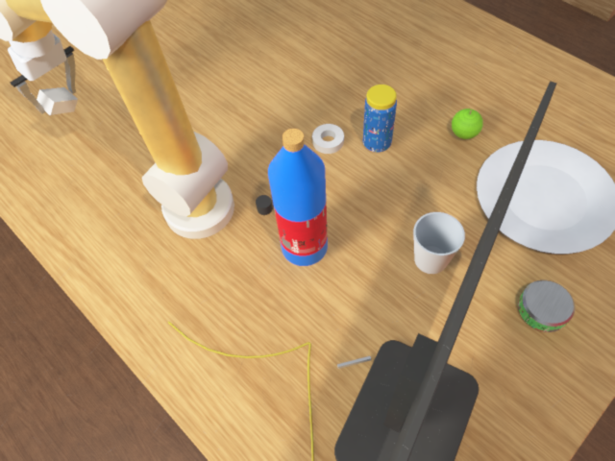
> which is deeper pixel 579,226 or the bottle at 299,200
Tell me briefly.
Pixel 579,226, I'd say.
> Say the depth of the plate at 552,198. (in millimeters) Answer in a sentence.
That's 1053 millimetres.
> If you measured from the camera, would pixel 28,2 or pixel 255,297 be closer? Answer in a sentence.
That would be pixel 28,2.
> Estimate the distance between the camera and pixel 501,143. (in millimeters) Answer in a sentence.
That's 1134 millimetres.
